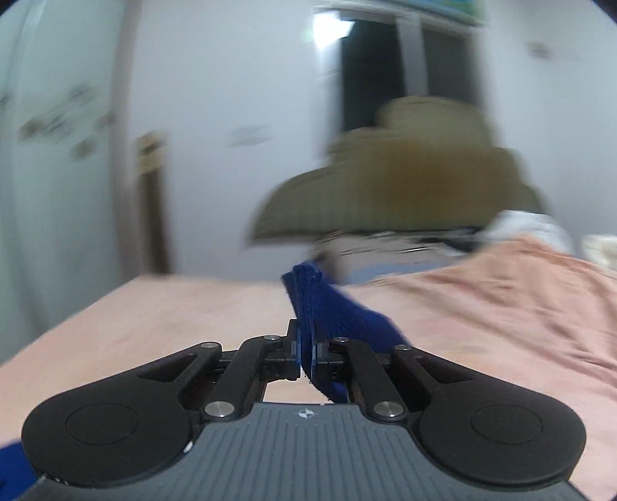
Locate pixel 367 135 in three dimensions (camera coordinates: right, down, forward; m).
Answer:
(0.329, -0.615, 1.354)

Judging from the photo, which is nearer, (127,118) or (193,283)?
(193,283)

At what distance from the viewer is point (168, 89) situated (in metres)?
1.228

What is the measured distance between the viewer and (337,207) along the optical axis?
143.2 cm

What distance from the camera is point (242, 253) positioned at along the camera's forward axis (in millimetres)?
1499

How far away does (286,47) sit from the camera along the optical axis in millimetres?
1237

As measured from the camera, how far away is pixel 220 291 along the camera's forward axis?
0.695 m

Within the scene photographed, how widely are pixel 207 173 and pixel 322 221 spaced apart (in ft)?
2.103

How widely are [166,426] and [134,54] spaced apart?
186.1cm

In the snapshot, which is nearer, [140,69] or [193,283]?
[193,283]

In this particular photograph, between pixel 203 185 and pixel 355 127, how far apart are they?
859 mm

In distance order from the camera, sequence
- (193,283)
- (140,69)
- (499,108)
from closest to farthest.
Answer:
1. (193,283)
2. (140,69)
3. (499,108)

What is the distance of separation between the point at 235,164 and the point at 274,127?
0.907 feet

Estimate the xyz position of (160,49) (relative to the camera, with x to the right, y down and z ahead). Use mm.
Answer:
(-796, -1154, 1146)

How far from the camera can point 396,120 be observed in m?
1.337

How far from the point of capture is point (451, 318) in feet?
1.693

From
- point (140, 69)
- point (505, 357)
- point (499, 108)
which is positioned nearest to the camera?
point (505, 357)

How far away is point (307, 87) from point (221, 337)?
1.322 meters

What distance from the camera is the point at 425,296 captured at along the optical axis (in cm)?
61.2

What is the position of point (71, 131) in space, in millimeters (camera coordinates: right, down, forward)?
(-1000, -538, 847)

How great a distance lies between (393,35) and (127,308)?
1.841m

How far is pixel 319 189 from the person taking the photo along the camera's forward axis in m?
1.407

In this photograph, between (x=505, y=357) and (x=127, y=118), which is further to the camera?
(x=127, y=118)
